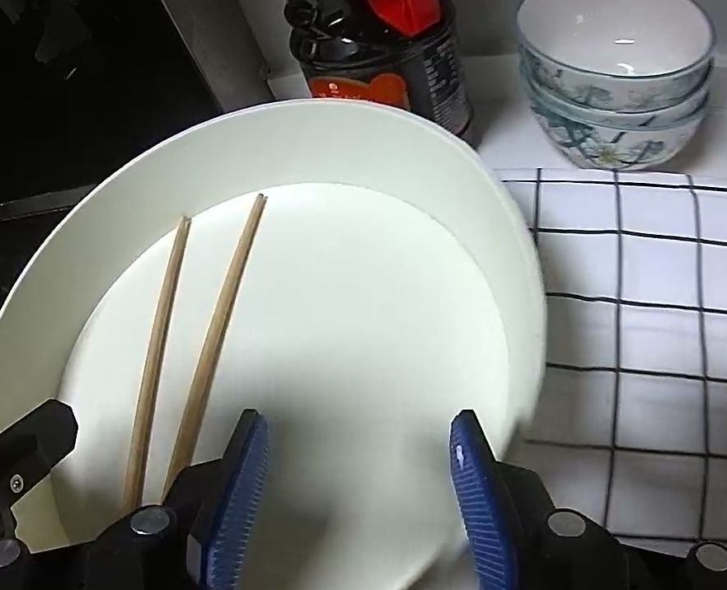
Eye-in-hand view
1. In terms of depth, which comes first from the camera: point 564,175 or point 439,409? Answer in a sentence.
Between point 564,175 and point 439,409, the one that comes first in depth is point 439,409.
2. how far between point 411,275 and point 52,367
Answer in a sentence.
A straight line from point 411,275 to point 52,367 would be 22.6cm long.
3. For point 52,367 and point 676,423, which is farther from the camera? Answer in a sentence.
From the camera's viewpoint, the farther of point 52,367 and point 676,423 is point 52,367.
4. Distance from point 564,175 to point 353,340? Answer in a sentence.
The real-world distance between point 353,340 and point 564,175 is approximately 15.7cm.
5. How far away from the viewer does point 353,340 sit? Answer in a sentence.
Measured from the camera, point 353,340 is 24.2cm away.
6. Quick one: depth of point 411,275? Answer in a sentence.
The z-distance from the camera to point 411,275 is 25.4cm.
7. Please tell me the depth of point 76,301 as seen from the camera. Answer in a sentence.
Measured from the camera, point 76,301 is 29.1cm away.
